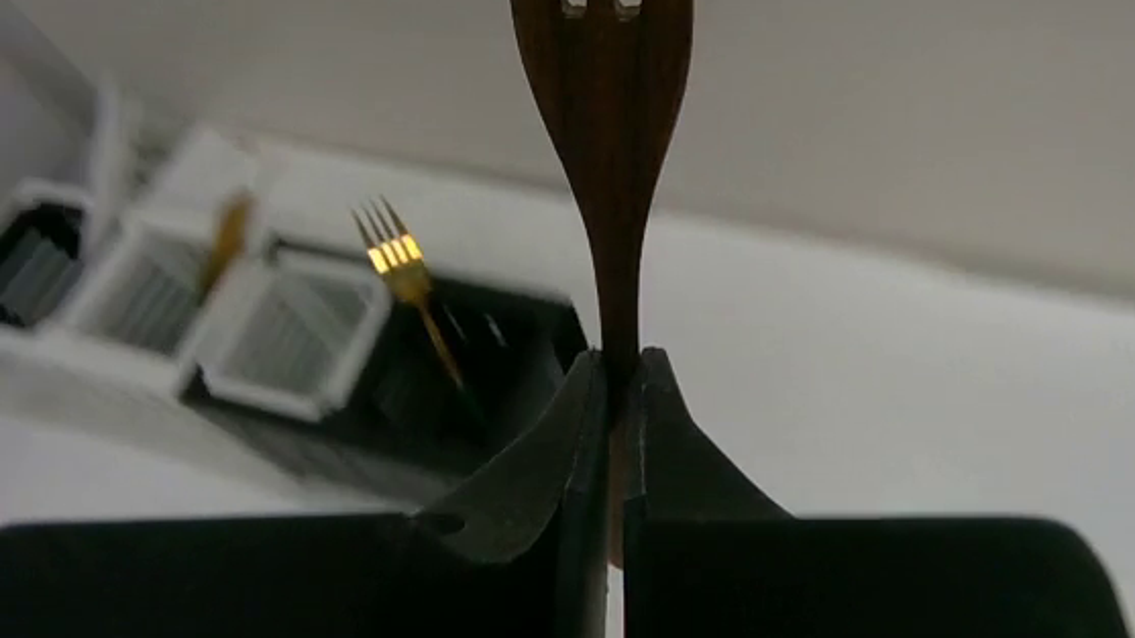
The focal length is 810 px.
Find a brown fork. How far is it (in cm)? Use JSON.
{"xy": [604, 60], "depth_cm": 11.0}
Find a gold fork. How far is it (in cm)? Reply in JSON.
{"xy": [392, 247], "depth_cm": 42.7}
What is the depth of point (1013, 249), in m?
0.533
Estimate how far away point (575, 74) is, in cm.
11.1
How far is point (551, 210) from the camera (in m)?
0.621
